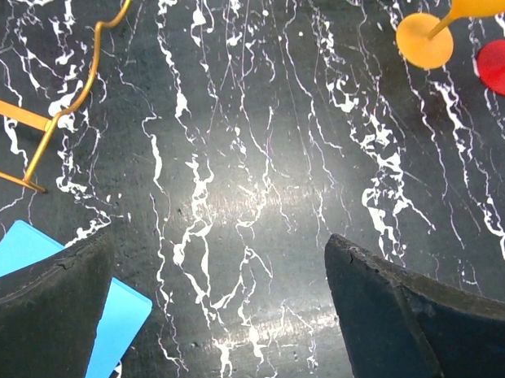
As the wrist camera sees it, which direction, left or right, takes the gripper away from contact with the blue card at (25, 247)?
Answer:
Right.
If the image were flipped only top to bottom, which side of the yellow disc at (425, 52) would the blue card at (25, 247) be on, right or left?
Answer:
Left.
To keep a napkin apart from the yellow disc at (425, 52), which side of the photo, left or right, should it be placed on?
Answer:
Left.
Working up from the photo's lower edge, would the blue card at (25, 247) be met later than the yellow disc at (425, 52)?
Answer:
No.
